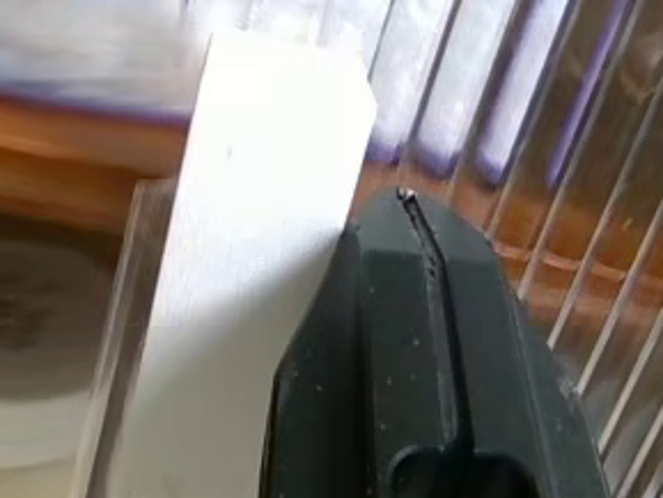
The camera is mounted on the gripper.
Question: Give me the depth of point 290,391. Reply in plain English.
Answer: Point 290,391 has a depth from the camera of 7.5 centimetres.

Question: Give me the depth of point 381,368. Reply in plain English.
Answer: Point 381,368 has a depth from the camera of 7.3 centimetres.

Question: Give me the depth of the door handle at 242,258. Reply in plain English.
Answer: The door handle at 242,258 has a depth from the camera of 9.7 centimetres.

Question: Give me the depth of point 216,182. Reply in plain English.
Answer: Point 216,182 has a depth from the camera of 9.5 centimetres.

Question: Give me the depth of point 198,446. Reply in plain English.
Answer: Point 198,446 has a depth from the camera of 10.6 centimetres.

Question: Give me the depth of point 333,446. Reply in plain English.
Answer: Point 333,446 has a depth from the camera of 7.1 centimetres.

